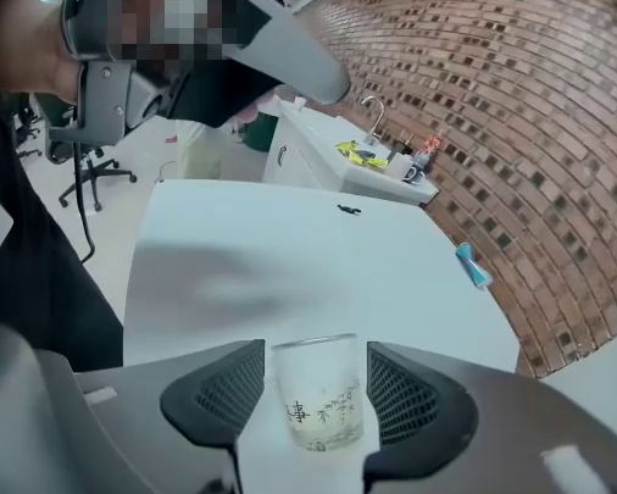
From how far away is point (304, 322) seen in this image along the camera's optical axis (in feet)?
0.647

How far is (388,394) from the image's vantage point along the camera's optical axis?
7.8cm

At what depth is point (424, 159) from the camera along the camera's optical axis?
0.647 metres

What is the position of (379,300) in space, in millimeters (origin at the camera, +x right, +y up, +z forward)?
(106, -80, 256)

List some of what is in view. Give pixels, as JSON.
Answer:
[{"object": "cup", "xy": [318, 395]}]

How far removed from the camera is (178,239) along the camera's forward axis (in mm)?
208

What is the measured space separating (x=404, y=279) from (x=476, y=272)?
314 millimetres

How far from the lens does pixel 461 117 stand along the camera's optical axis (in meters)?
0.533

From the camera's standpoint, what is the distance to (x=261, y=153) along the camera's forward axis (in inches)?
89.59

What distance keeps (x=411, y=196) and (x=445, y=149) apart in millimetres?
284

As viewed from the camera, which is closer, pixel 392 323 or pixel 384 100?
pixel 392 323

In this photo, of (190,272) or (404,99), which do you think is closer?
(190,272)

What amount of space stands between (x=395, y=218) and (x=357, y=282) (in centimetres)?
28.6

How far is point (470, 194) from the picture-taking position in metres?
0.557

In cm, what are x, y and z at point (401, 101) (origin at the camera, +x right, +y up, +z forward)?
(49.3, 78.6, 77.9)

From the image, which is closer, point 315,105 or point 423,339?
point 423,339

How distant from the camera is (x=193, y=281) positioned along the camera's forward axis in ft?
0.599

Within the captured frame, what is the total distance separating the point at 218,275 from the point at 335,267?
0.161m
